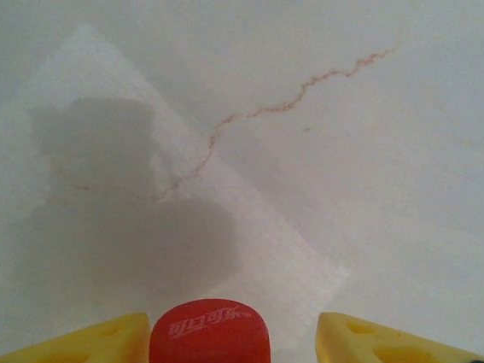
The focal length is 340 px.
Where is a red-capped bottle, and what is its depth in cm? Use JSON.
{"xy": [209, 356], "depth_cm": 7.8}
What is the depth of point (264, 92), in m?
0.109
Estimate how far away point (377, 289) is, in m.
0.143
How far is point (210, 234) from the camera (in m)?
0.112
